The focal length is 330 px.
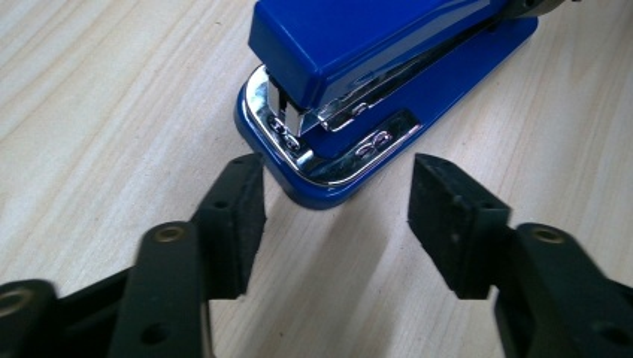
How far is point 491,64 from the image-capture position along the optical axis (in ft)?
0.443

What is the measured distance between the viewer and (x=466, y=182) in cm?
8.2

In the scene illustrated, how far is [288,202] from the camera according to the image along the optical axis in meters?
0.121

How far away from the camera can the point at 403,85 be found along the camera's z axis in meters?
0.126

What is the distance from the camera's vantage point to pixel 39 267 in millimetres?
107

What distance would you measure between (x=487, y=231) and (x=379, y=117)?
0.063 metres

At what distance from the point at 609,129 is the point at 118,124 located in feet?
0.683

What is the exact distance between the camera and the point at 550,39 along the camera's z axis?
0.506 ft

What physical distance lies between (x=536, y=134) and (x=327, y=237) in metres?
0.102

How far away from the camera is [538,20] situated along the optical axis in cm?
15.0

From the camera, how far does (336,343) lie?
11.0cm

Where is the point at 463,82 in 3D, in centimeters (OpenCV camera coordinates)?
(5.9, -3.9, 13.0)

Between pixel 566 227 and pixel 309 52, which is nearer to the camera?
pixel 309 52

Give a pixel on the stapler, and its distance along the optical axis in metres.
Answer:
(359, 45), 0.081 metres

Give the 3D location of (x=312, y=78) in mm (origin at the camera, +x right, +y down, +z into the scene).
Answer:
(-1, -25, 79)

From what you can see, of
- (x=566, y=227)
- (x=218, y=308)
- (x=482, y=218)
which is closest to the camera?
(x=482, y=218)

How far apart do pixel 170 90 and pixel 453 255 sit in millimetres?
117

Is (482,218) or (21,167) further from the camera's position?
(21,167)
